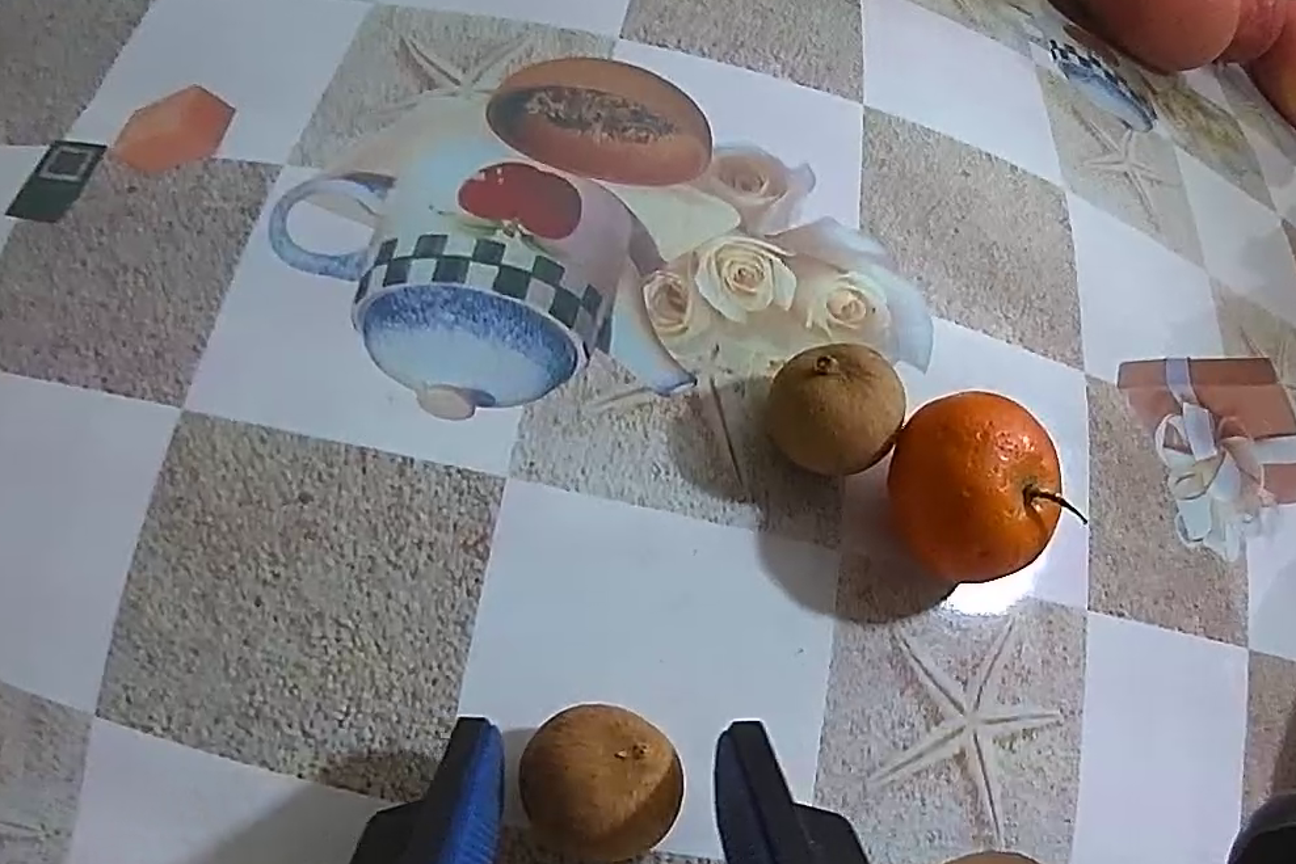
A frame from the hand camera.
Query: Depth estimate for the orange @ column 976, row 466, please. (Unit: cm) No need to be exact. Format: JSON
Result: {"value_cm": 13}
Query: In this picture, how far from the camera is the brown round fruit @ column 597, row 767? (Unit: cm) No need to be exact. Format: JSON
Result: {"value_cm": 12}
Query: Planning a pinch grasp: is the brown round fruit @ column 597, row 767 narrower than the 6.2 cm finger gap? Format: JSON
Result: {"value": true}
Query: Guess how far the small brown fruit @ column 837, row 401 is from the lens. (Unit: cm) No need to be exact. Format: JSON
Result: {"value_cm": 14}
